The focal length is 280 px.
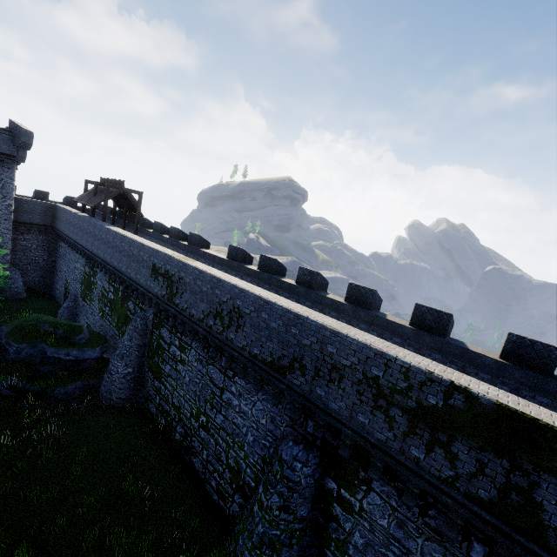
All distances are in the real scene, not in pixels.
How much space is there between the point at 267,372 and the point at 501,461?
690 centimetres

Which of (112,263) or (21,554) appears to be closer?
(21,554)

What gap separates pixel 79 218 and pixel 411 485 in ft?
101

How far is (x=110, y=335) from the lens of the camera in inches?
861

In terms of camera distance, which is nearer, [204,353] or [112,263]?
[204,353]

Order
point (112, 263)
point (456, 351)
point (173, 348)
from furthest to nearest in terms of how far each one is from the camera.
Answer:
1. point (112, 263)
2. point (173, 348)
3. point (456, 351)

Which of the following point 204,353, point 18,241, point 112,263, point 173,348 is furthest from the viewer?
point 18,241

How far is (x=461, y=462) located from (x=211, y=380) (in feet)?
33.9

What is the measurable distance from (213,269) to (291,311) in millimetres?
5788

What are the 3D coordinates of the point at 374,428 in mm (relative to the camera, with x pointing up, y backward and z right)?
(-4237, -7859, 2714)

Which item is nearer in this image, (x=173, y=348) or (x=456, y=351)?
(x=456, y=351)

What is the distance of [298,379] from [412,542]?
5165 mm

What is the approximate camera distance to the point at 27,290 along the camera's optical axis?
3188cm

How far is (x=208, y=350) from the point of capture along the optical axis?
13695 millimetres

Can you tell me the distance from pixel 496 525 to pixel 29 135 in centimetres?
4027

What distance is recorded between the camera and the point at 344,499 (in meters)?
8.95

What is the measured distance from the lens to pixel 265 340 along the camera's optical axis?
418 inches

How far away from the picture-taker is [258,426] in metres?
11.5

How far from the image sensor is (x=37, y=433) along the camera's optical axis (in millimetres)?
14219

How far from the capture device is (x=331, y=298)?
13.3 meters

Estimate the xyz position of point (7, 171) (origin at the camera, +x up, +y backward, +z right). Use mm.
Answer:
(10318, -26734, -26024)

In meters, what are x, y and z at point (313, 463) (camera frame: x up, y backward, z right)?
(-6.26, -9.42, 1.19)

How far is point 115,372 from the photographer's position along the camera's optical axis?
1748 cm
